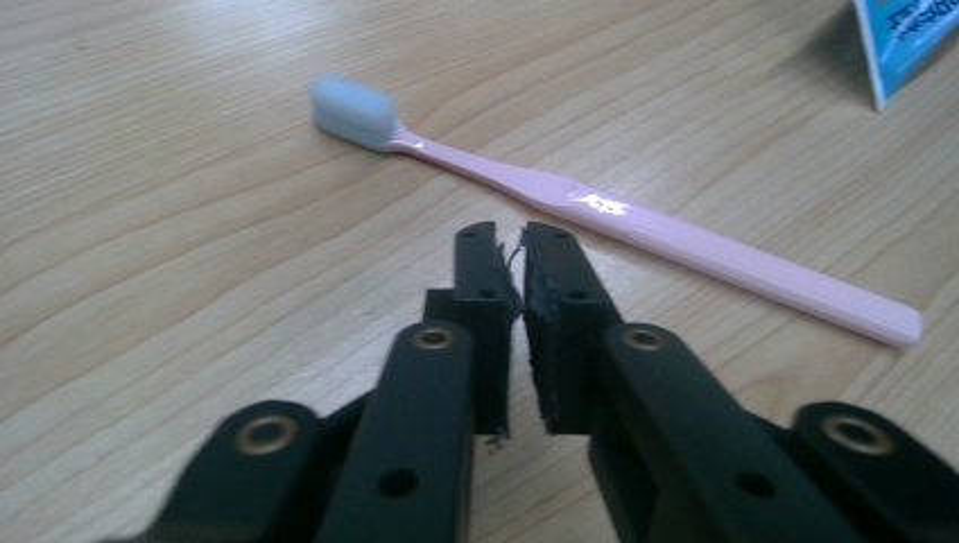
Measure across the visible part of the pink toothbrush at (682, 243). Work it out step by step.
Actual span ≈ 18.9 cm
Endpoints: (313, 96), (920, 339)
Span in pixels = √((920 − 313)² + (339 − 96)²) = 654 px
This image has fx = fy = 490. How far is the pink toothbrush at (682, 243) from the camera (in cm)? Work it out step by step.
Depth = focal length × actual span / span in pixels = 490 × 18.9 / 654 = 14.2 cm
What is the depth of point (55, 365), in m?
0.118
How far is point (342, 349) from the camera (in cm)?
12.6
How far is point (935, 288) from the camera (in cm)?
15.1
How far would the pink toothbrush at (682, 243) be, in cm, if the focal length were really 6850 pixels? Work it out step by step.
Depth = focal length × actual span / span in pixels = 6850 × 18.9 / 654 = 198.0 cm
